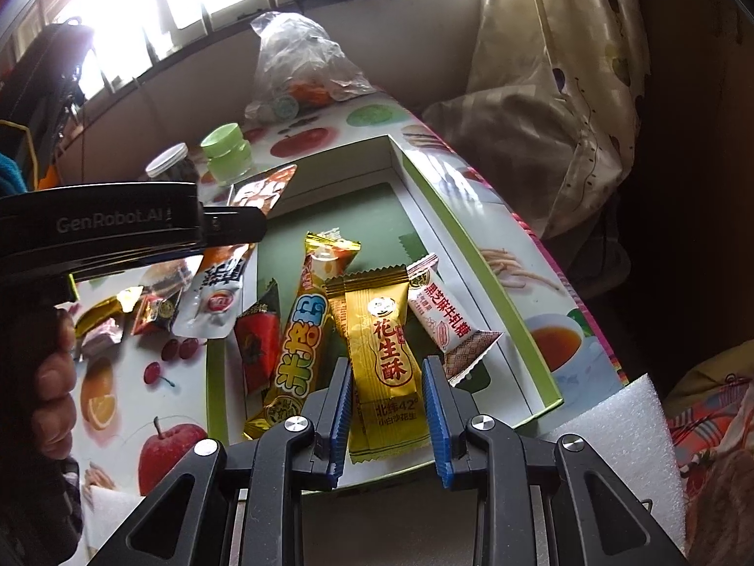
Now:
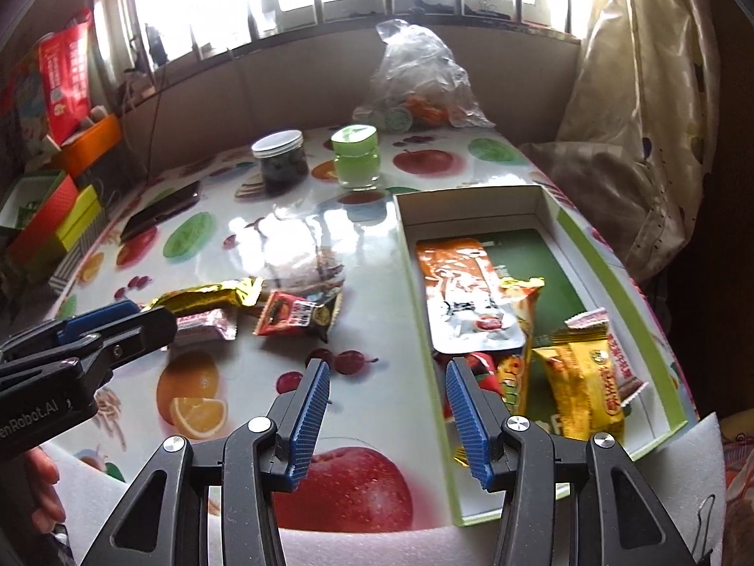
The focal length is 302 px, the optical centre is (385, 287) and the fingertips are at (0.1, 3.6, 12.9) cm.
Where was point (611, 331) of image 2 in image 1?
[437, 279]
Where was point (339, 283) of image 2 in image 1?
[193, 278]
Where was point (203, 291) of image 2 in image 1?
[101, 305]
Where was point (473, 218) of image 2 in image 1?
[325, 185]
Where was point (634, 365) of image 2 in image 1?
[483, 316]
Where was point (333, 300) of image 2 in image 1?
[176, 294]
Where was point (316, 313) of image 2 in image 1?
[161, 308]
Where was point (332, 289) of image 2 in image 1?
[187, 284]
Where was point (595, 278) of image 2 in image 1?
[437, 219]
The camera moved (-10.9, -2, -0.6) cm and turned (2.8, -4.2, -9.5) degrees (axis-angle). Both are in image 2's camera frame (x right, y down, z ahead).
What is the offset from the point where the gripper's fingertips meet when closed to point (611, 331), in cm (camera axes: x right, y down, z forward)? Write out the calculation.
Same point in image 1: (437, 279)
Lens distortion: too large to triangulate
Depth ≈ 15.8 cm
Right of the camera ≈ 15.1 cm
Down from the camera ≈ 2.9 cm
From the fingertips = (right, down, depth) − fingertips = (15.1, 2.9, 15.8) − (0.1, 3.6, 12.9) = (15.0, -0.7, 2.9) cm
Would closing now pinch that exact spot? no
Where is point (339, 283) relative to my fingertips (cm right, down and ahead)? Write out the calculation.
Same point in image 1: (193, 278)
Lens distortion: too large to triangulate
Depth ≈ 24.2 cm
Right of the camera = (x − centre x) × depth ÷ focal length = (339 − 385) × 24.2 ÷ 302 = -3.7 cm
Down from the camera = (y − centre y) × depth ÷ focal length = (283 − 287) × 24.2 ÷ 302 = -0.3 cm
From the fingertips = (right, down, depth) − fingertips = (-3.7, -0.3, 24.2) − (0.1, 3.6, 12.9) = (-3.8, -3.9, 11.3) cm
Would closing now pinch that exact spot? no
